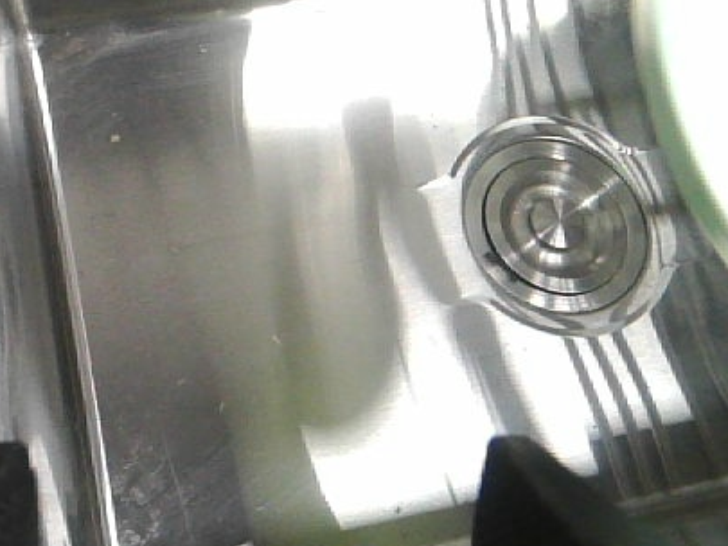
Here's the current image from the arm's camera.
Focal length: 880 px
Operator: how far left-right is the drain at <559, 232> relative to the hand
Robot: Right 181 millimeters.
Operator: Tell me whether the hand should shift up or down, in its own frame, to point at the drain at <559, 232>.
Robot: Down.
